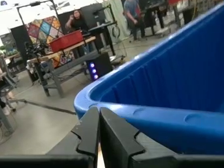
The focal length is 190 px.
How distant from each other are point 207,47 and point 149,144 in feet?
1.394

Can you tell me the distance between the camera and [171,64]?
0.320 metres

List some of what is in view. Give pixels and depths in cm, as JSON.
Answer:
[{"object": "bin", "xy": [177, 94], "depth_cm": 32.8}]

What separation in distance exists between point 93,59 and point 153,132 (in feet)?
12.371

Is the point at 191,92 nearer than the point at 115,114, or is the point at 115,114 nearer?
the point at 115,114

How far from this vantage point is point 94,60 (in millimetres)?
3836

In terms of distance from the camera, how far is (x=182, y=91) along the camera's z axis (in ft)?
1.122

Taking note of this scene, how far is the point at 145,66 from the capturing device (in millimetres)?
268

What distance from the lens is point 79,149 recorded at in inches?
2.36

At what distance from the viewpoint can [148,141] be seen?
0.226 ft

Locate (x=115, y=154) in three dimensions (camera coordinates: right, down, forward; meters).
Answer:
(0.001, 0.027, 0.075)

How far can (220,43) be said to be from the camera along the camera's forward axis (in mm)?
501

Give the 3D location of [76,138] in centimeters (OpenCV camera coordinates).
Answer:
(-1.3, 2.0, 6.8)

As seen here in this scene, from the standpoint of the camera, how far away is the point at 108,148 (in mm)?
84

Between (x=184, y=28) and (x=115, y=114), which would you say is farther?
(x=184, y=28)

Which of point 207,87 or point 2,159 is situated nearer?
point 2,159

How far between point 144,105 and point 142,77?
0.036 m

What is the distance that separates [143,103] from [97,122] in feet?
0.581
